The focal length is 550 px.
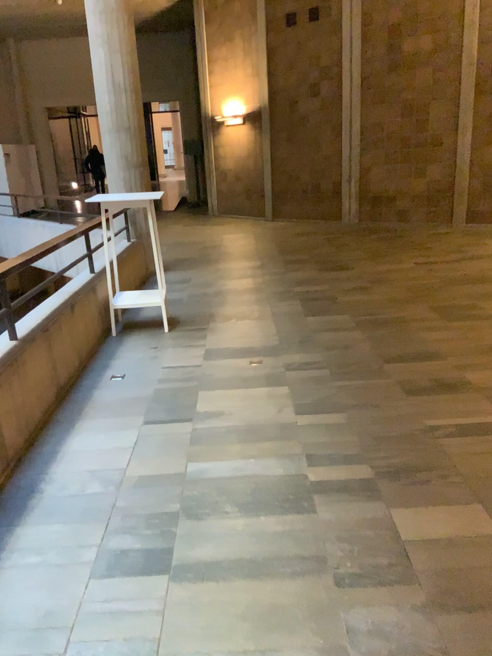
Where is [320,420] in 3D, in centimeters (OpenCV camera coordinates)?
(43, 57, 315)

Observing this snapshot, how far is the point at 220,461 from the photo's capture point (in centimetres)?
280

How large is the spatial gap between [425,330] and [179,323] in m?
2.14

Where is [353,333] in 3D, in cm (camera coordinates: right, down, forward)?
(90, 10, 452)

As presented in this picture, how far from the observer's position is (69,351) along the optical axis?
3.87 m

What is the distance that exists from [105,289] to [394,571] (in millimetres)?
3442

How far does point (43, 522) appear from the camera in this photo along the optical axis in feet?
7.79

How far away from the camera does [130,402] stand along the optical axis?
11.5ft

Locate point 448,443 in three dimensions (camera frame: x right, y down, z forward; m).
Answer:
(1.05, 0.63, 2.83)

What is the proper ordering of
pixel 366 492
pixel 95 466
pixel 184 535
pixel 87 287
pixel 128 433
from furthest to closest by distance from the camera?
1. pixel 87 287
2. pixel 128 433
3. pixel 95 466
4. pixel 366 492
5. pixel 184 535

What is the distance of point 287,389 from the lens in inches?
141

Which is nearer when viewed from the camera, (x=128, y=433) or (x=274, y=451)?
(x=274, y=451)

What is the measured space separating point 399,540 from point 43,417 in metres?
2.16

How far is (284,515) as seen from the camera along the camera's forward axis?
92.8 inches

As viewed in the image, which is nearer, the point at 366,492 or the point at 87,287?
the point at 366,492

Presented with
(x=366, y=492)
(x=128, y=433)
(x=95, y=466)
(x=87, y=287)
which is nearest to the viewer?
(x=366, y=492)

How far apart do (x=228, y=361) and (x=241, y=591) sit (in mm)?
2243

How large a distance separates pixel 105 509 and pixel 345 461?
3.85 feet

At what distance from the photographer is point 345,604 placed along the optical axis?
1.88 meters

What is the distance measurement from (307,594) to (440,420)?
149 centimetres

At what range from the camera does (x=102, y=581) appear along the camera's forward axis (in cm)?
204

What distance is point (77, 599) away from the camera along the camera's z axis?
6.43 feet
